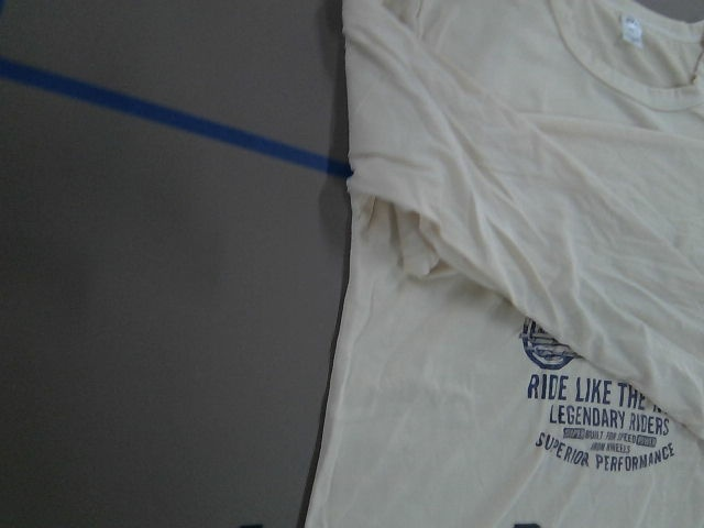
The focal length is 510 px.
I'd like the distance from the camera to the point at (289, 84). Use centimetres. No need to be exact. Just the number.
30
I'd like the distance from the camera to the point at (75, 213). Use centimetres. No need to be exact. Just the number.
25
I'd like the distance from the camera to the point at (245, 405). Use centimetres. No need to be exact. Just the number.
28
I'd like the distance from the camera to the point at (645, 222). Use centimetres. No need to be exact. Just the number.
38
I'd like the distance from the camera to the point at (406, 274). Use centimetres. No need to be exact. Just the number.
31
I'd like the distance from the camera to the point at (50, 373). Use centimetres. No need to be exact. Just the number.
25
